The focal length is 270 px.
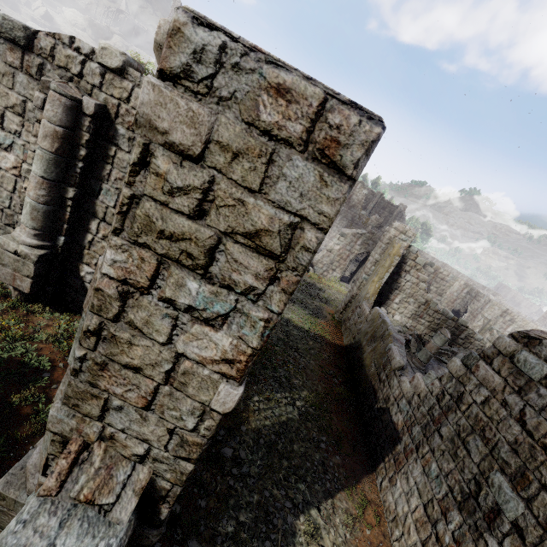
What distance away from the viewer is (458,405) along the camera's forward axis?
672 cm

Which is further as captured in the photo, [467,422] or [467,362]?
[467,362]

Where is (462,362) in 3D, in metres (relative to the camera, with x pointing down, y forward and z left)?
(2.37, 7.27, -5.03)

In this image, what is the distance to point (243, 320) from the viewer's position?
6.40ft

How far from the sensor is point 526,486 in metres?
4.72

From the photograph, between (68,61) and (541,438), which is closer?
(541,438)

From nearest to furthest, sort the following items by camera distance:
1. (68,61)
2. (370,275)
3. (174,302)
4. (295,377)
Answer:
(174,302) < (68,61) < (295,377) < (370,275)

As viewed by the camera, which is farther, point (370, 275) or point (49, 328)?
point (370, 275)

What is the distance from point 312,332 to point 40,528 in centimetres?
1338

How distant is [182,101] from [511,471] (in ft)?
24.9

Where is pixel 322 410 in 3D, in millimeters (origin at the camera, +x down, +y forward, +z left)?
(4733, 9438, -1696)

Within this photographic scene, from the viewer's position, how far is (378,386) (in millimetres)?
10219

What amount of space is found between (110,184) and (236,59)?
668 cm

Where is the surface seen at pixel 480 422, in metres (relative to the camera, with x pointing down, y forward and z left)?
(3.28, 6.01, -4.55)

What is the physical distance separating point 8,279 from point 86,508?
727 centimetres

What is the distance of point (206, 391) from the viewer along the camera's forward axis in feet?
7.11

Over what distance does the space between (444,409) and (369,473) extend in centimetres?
305

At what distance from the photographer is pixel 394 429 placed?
328 inches

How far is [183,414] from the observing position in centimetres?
226

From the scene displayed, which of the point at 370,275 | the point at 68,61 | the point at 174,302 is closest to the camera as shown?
the point at 174,302

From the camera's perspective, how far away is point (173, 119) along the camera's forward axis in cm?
157

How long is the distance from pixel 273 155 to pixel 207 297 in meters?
1.03

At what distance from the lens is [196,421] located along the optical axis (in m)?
2.27
